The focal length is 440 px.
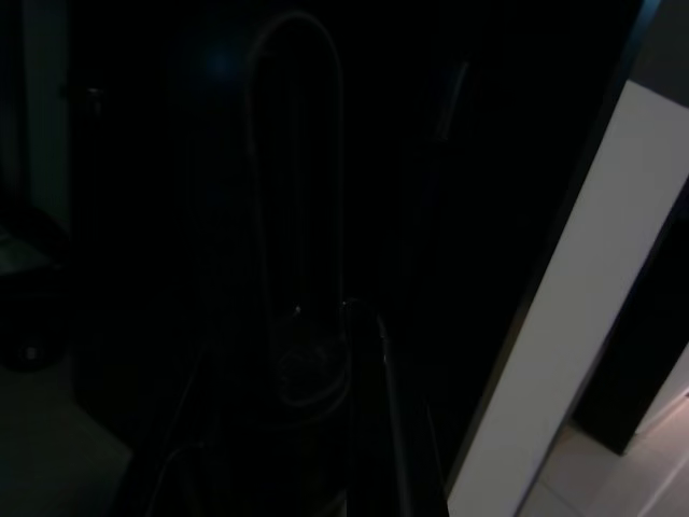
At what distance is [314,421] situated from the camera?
7.0 centimetres

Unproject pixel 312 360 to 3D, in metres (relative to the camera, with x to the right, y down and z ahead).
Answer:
(-0.005, 0.018, 0.072)

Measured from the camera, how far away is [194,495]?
0.065 meters

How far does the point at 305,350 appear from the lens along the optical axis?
0.073m

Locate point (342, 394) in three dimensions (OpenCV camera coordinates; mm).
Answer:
(0, 23, 71)

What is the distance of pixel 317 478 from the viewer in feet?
0.236

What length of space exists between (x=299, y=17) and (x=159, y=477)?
6.5cm

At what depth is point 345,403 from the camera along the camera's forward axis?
71 mm

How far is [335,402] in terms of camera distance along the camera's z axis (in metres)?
0.071

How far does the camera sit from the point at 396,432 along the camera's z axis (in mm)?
64

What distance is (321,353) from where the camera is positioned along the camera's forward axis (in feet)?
0.240

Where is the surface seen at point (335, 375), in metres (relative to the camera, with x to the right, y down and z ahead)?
(-0.002, 0.020, 0.072)

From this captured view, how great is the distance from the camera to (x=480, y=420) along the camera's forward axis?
53.3 cm
